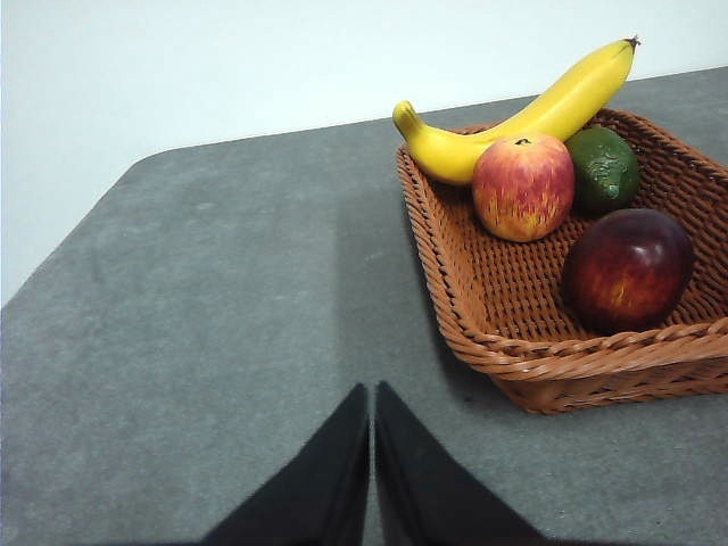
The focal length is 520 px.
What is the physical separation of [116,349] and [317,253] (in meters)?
0.16

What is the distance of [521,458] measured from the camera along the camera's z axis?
24.0 centimetres

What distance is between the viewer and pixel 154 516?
0.24 metres

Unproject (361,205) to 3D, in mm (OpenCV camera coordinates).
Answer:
(-11, -65, 488)

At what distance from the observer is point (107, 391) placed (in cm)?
31.5

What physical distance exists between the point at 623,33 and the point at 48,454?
75.9cm

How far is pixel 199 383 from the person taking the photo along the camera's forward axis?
0.31m

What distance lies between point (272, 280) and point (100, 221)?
0.26 metres

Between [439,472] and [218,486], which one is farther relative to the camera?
[218,486]

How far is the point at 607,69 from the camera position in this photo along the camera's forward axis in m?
0.39

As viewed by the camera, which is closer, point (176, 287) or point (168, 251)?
point (176, 287)

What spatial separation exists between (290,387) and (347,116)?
49.4cm

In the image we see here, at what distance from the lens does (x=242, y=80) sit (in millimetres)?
666

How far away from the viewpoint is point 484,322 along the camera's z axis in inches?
11.69

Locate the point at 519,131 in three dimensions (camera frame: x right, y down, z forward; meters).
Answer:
(0.114, -0.111, 0.403)

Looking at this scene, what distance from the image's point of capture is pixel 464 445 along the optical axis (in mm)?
250

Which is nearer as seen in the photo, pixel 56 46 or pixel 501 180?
pixel 501 180
